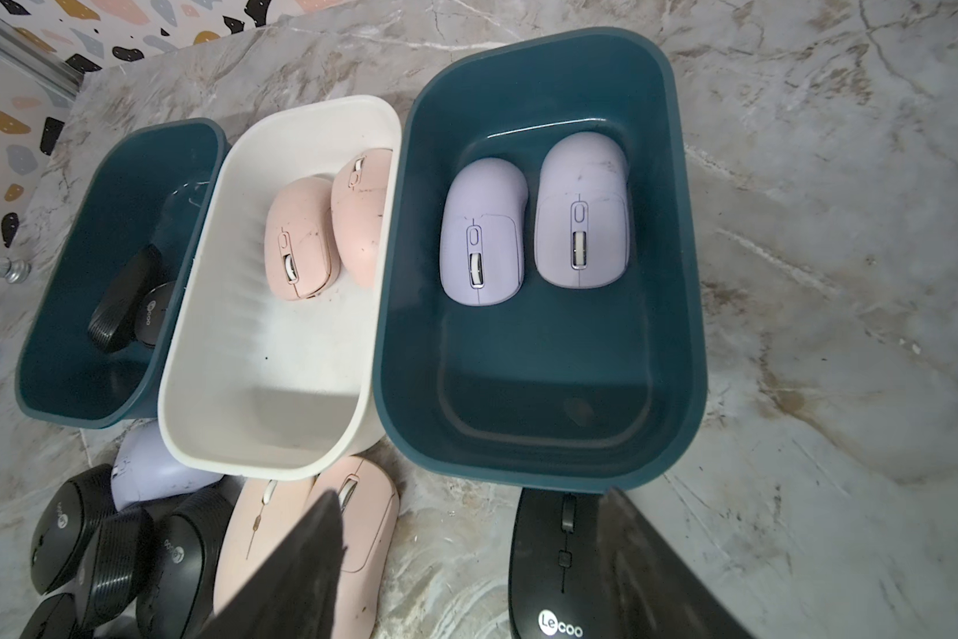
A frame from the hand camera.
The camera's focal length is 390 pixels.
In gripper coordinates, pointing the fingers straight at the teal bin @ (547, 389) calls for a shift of 46mm to the right and 72mm down.
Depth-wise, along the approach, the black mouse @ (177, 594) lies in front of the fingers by 82mm.
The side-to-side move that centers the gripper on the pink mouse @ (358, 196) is 86mm to the left.
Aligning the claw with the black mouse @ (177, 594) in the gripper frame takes 196mm to the left and 194mm down.
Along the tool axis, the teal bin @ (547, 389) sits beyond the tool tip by 129mm.
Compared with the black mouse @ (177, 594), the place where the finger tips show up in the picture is higher.
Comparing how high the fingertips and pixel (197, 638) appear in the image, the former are higher.
